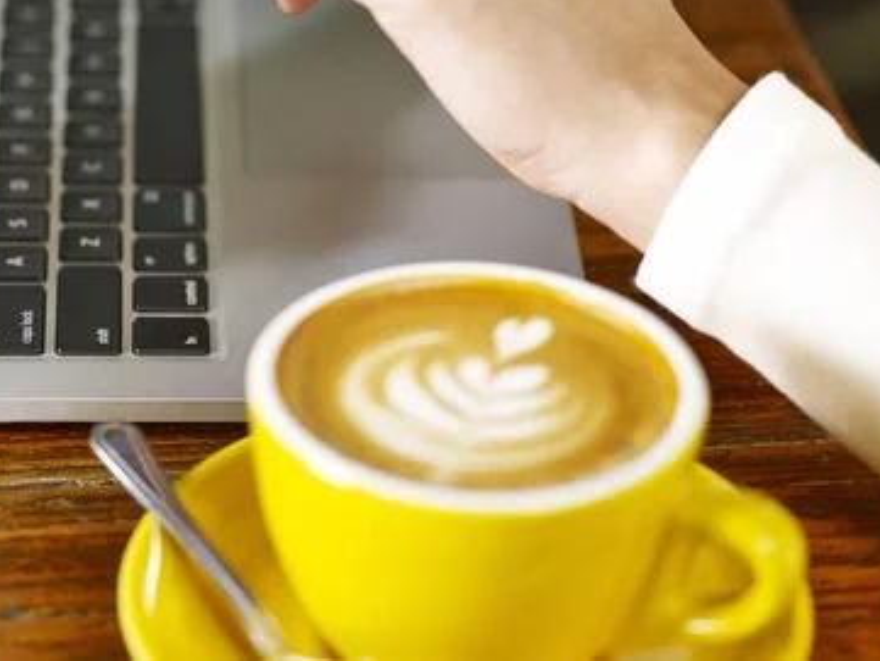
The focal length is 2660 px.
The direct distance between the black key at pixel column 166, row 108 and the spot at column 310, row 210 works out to 0.11 metres.
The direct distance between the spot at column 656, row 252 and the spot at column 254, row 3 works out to 0.37 metres.
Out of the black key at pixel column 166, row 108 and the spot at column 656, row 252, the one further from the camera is the black key at pixel column 166, row 108.
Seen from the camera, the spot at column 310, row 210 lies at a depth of 1.16 metres.
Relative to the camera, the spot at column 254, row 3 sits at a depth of 1.32 metres.
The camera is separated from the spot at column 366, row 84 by 1.26 metres.
